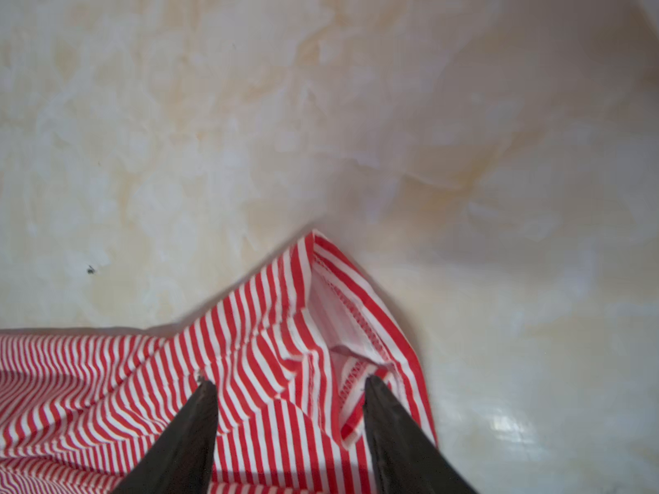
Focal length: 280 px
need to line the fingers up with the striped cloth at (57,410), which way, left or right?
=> Left
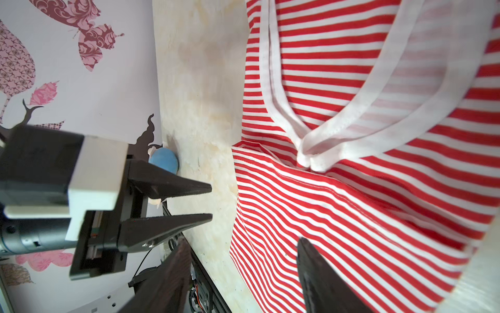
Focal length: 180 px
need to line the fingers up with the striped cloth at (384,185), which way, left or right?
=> Right
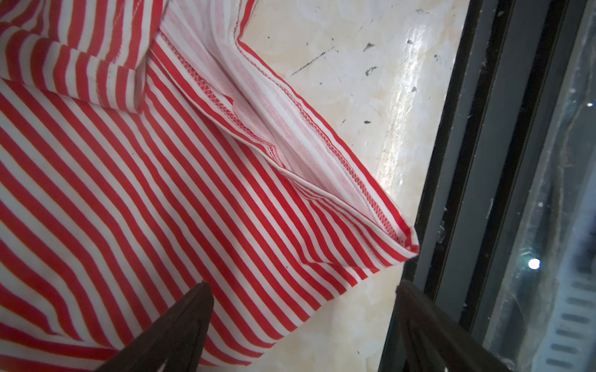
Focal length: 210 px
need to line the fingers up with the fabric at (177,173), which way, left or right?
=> Left
